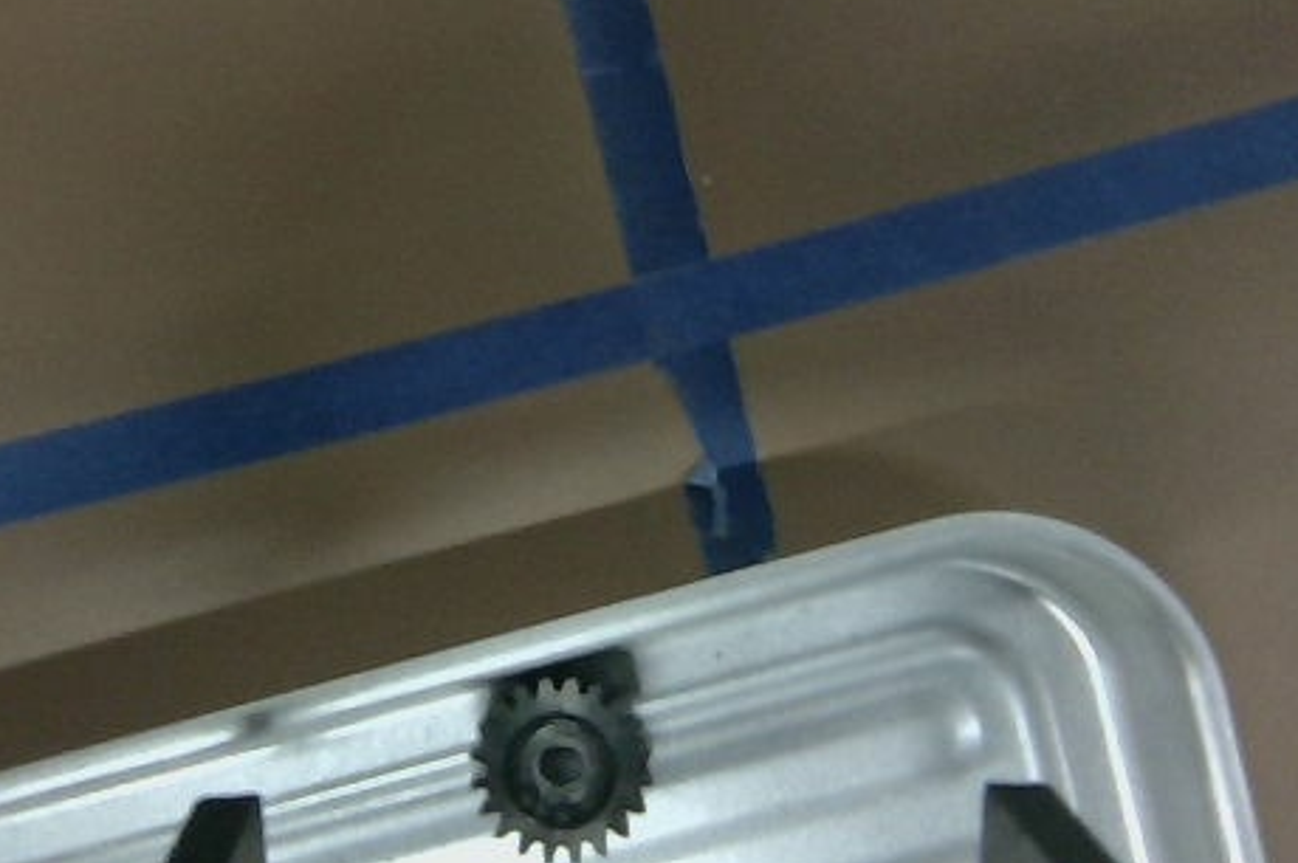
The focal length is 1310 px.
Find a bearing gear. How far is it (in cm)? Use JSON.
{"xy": [560, 754], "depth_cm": 15.7}
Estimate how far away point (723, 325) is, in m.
0.164
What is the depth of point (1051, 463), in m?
0.165
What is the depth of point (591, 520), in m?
0.165
